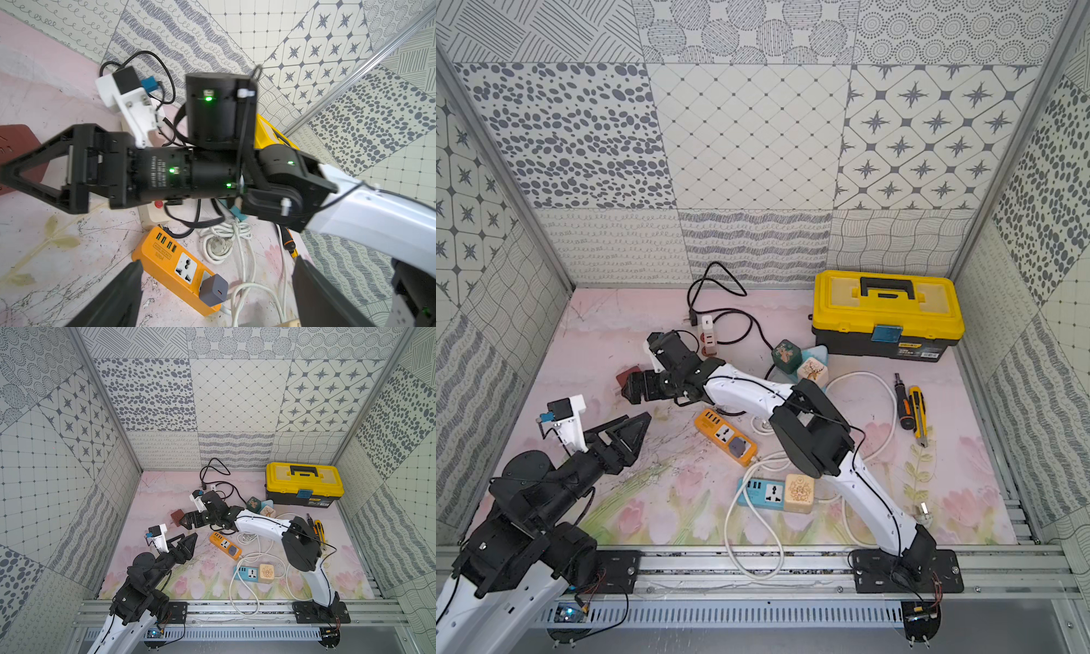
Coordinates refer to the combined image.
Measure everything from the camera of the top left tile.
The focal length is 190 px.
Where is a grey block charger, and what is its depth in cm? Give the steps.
Pixel: (213, 290)
Edge pixels: (199, 298), (228, 283)
Span in pixels = sqrt((228 - 199)^2 + (298 - 283)^2) = 33 px
Physical span: about 4.8 cm
Distance from the camera = focal length * physical span / span in pixels = 190 * 4.8 / 33 = 27.6 cm
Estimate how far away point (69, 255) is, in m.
0.238
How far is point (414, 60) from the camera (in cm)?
68.9
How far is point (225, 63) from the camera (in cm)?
62.6
